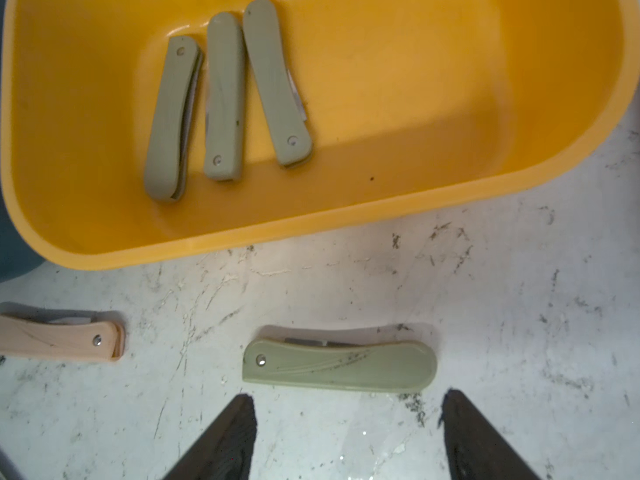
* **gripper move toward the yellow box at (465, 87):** right: 66 mm / up: 87 mm / forward: 123 mm
